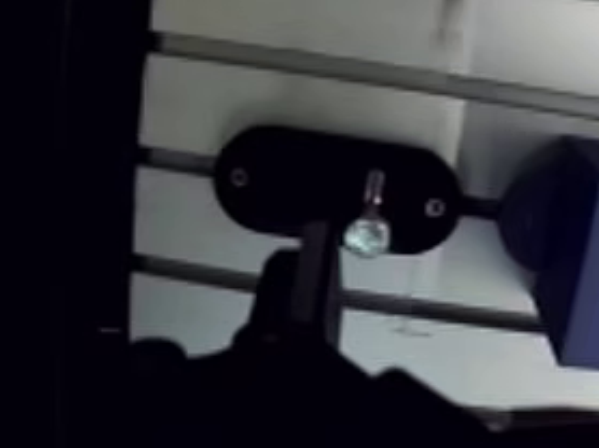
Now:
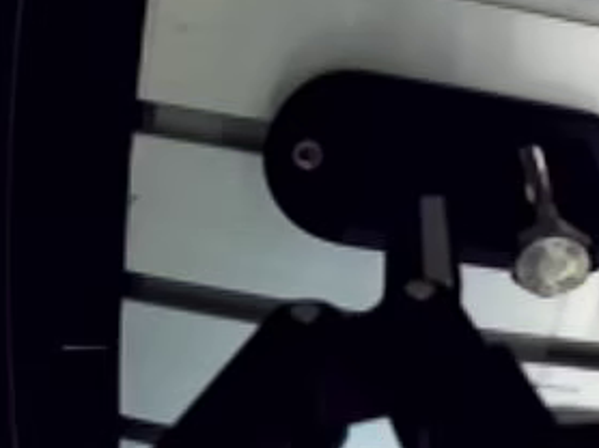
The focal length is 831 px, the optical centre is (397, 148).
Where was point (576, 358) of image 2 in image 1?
[429, 314]
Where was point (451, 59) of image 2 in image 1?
[331, 115]
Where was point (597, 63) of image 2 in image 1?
[424, 115]
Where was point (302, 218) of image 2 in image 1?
[238, 217]
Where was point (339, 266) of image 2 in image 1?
[263, 245]
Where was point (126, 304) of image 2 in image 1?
[135, 277]
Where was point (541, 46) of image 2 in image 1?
[387, 106]
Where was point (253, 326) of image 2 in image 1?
[214, 288]
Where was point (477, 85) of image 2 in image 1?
[345, 132]
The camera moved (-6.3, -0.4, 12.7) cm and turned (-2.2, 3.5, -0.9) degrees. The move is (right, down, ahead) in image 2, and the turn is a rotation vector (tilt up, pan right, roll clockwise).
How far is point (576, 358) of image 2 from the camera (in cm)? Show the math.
Match in image 1: (429, 314)
Lens distortion: too large to triangulate
Estimated depth ≈ 24.2 cm
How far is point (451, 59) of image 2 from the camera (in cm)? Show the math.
Match in image 1: (331, 115)
Lens distortion: small
Without the rotation = (331, 115) rotated by (2.2, -3.5, 0.9) degrees = (280, 81)
Shift in x = 280 − 451 = -171 px
Pixels from centre = 280 − 397 = -117 px
Depth = (focal length × move right − pixels from centre × move ahead) ÷ shift = (831 × (-6.3) − (-117) × 12.7) ÷ (-171) = (-5235.3 − (-1485.9)) ÷ (-171) = -3749.4 ÷ (-171) = 21.9 cm
